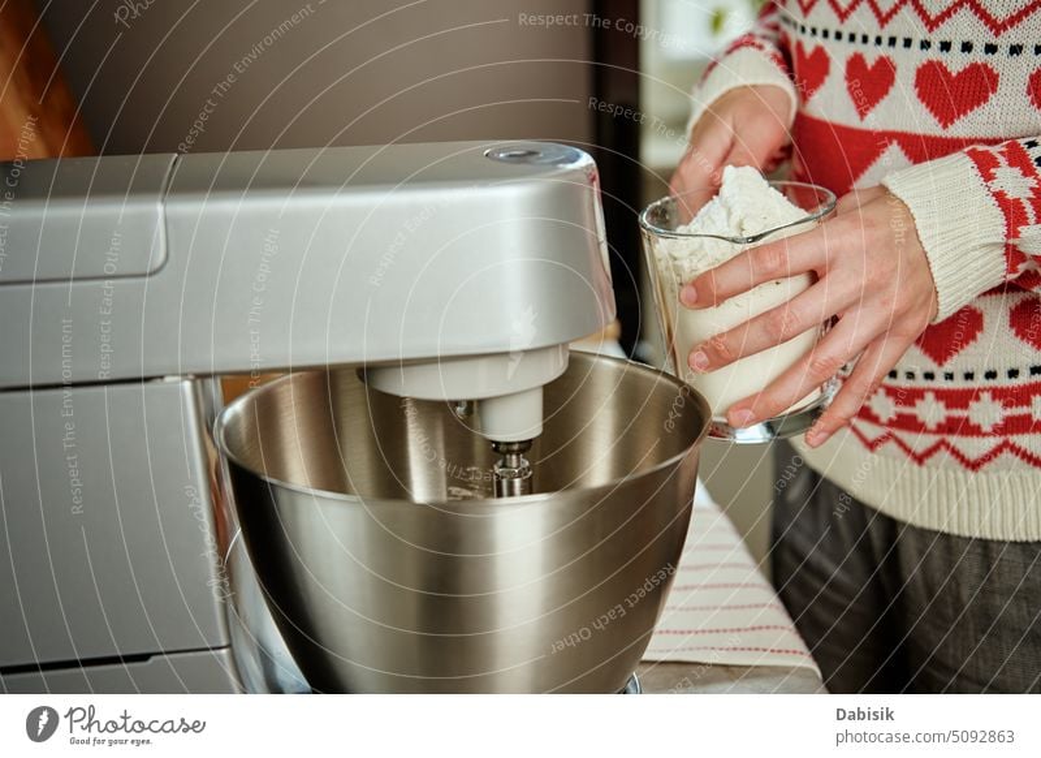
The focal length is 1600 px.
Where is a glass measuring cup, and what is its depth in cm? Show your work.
Location: (731, 309)
Endpoints: (698, 192), (770, 439)
Span in the image = √((770 - 698)² + (439 - 192)²) = 257 px
True span ≈ 13.5 cm
Distance from the camera = focal length × true span / span in the image = 1600 × 13.5 / 257 = 84.0 cm
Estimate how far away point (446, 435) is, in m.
0.842
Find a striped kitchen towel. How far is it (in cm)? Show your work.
Location: (724, 603)
Endpoints: (698, 482), (751, 664)
Span in the image = √((751 - 698)² + (664 - 482)²) = 190 px
True span ≈ 11.1 cm
Distance from the camera = focal length × true span / span in the image = 1600 × 11.1 / 190 = 93.5 cm
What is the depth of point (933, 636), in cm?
107.8
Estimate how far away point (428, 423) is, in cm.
84.0
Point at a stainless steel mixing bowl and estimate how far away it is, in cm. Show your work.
Location: (454, 548)
Endpoints: (243, 533), (685, 529)
Span in the image = √((685 - 243)² + (533 - 529)²) = 442 px
True span ≈ 20.1 cm
Distance from the camera = focal length × true span / span in the image = 1600 × 20.1 / 442 = 72.8 cm
